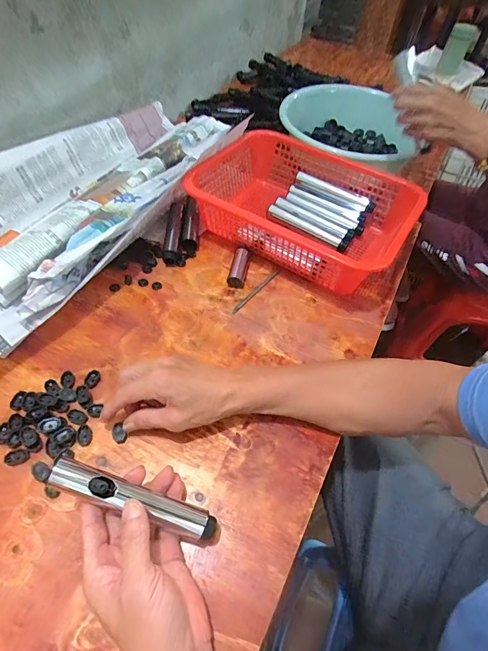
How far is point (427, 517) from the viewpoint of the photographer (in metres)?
0.451

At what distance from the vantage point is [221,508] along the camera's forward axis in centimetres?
36.1

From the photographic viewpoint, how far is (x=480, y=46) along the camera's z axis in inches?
72.07

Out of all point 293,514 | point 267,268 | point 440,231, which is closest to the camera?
point 293,514

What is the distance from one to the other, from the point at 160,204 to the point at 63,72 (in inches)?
10.87

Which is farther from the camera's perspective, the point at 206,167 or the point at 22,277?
the point at 206,167

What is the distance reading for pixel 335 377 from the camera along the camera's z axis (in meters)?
0.395

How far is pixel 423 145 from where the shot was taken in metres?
0.559

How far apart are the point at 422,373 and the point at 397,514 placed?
0.199 meters

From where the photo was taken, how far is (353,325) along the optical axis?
1.679 feet

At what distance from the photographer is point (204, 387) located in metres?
0.370

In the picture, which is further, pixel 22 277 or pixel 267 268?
pixel 267 268

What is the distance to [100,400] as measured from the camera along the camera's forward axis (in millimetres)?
416

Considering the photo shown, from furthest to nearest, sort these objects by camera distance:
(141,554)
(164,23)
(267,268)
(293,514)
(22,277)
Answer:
(164,23)
(267,268)
(22,277)
(293,514)
(141,554)

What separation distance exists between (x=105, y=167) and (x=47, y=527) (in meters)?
0.573

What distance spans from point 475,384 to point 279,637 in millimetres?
706

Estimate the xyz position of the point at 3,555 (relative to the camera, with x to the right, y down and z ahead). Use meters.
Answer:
(-0.218, 0.209, 0.324)

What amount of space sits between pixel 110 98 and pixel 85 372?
533 millimetres

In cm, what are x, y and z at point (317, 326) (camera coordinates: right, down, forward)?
(10.4, 0.2, 50.7)

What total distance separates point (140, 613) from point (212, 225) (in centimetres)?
50.6

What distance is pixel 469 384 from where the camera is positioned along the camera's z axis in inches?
13.88

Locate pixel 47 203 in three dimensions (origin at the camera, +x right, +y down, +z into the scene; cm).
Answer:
(-31.6, -19.6, 57.4)

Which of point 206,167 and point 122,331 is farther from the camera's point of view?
point 206,167
